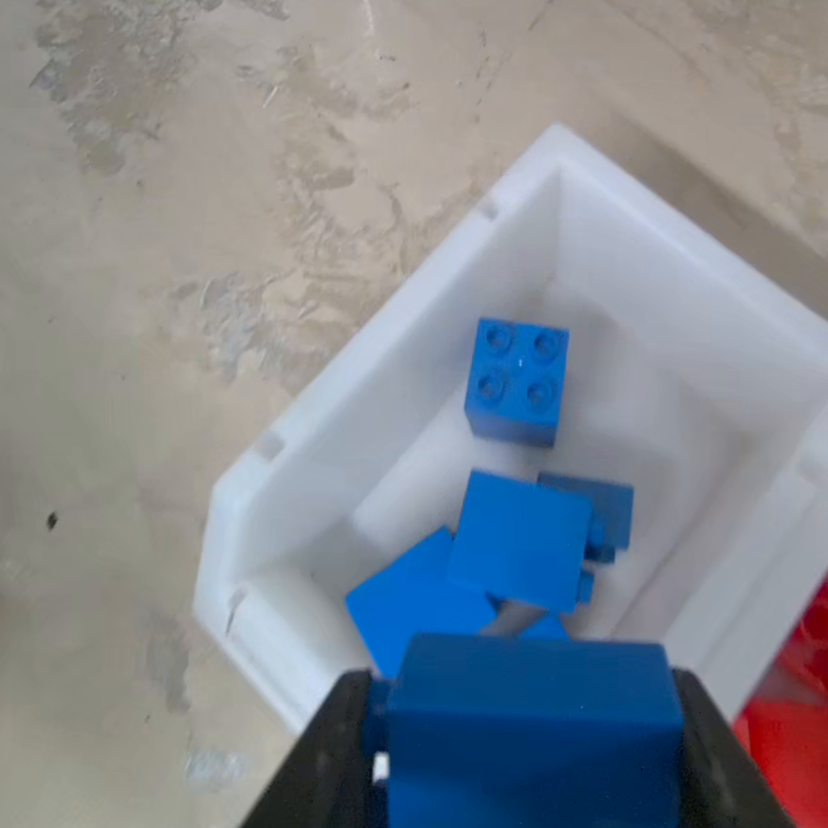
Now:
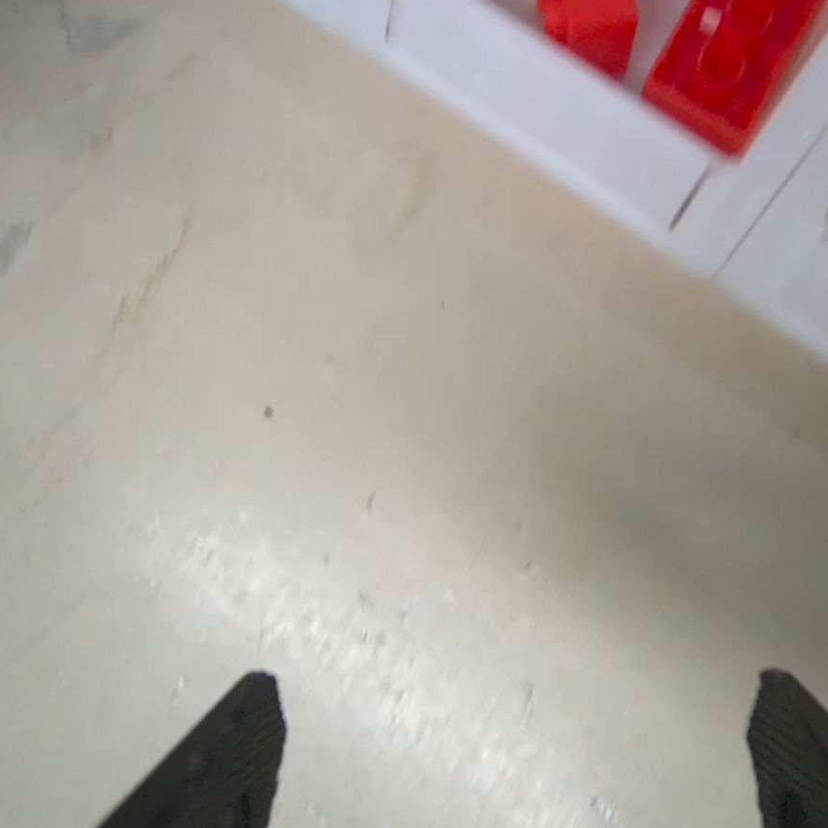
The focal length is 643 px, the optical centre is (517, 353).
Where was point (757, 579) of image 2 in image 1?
out of view
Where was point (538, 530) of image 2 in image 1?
out of view
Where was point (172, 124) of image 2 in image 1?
out of view
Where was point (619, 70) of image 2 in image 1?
out of view
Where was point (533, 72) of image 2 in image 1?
out of view
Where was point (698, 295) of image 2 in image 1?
out of view
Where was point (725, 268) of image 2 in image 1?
out of view
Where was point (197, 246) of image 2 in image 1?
out of view
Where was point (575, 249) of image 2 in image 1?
out of view
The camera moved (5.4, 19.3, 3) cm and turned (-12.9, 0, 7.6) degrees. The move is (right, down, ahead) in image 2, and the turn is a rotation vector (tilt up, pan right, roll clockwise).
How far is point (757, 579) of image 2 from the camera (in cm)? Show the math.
In image 1: out of view, so can't triangulate
Depth by eye: about 18.8 cm
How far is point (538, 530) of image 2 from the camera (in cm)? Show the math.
In image 1: out of view, so can't triangulate
Depth by eye: about 19.2 cm
